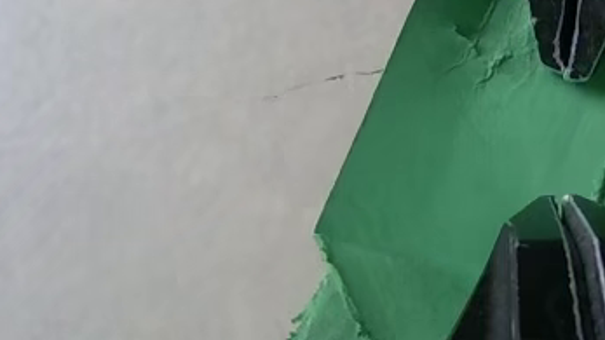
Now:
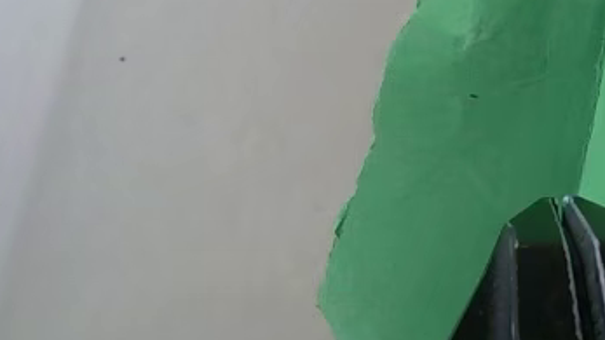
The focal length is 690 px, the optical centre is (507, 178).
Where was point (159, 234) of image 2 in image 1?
out of view
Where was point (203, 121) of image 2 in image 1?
out of view
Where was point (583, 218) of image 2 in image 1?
on the gripper
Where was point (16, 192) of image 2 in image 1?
out of view
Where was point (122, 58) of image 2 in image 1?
out of view
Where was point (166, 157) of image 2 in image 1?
out of view
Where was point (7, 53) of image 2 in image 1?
out of view
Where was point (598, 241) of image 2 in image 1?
on the gripper
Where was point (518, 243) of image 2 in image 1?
on the gripper
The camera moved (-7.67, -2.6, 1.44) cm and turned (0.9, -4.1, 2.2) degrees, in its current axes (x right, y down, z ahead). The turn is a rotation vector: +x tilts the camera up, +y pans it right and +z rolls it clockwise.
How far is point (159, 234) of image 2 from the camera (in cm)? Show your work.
In image 1: out of view, so can't triangulate
Estimated depth: about 12.0 cm
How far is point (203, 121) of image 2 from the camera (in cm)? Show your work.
In image 1: out of view, so can't triangulate
Estimated depth: about 13.0 cm
